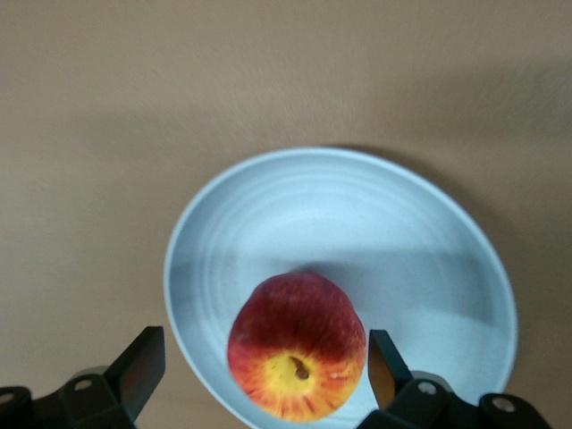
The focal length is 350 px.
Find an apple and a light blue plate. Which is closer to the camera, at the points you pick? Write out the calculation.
Apple: at (297, 350), depth: about 16.0 cm
Light blue plate: at (340, 214), depth: about 19.6 cm
Comparison: 16.0 < 19.6
Answer: apple
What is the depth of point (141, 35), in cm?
20.7
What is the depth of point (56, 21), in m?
0.222
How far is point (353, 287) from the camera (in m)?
0.207
